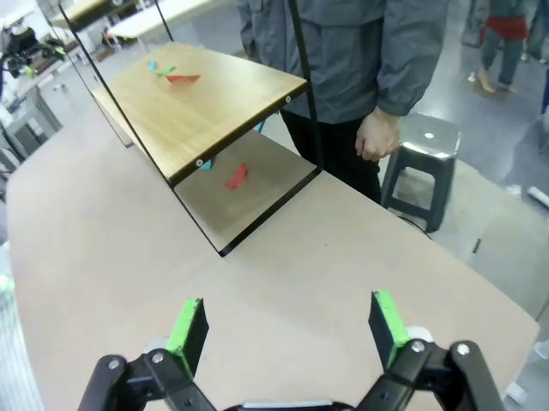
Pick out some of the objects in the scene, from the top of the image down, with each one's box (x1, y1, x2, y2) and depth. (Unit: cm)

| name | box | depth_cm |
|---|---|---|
| white table | [108, 0, 229, 51] | 142.4 |
| white table | [8, 110, 539, 410] | 46.0 |
| gray plastic stool | [381, 113, 461, 233] | 105.8 |
| red paper piece | [225, 164, 247, 190] | 50.5 |

